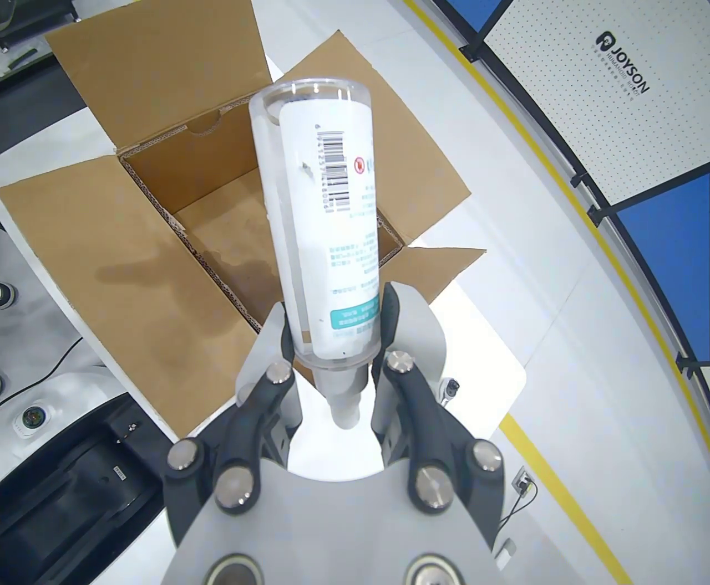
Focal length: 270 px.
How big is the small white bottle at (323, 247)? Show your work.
Real size ≈ 13.8 cm
Opposite edges: (307, 79), (341, 426)
Size in pixels = sqrt((341 - 307)^2 + (426 - 79)^2) = 349 px
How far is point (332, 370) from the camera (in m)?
0.11
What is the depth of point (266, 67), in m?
0.35
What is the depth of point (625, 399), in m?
1.62
